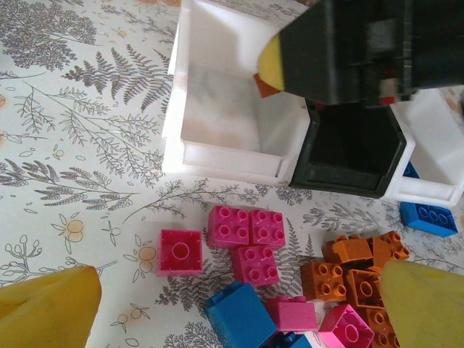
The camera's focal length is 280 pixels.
(1) Judging by the photo, is the magenta-pink lego located at 179,249 more to the left or more to the right than the orange brick located at 321,277?
Solution: Left.
(2) To place the blue brick located at 431,219 at the blue lego located at 239,318, which direction across the image would it travel, left or right?
Solution: Left.
(3) Taking the blue brick located at 431,219 as the reference, is the blue lego located at 239,318 farther or closer from the camera's point of view?
Solution: Closer.
(4) Does the blue brick located at 431,219 need to move down or up in the image so that it reaches the blue lego located at 239,318?
Solution: Down.
(5) in the photo, does the blue brick located at 431,219 have to go down or up to get to the orange brick located at 321,277?
Solution: Down.
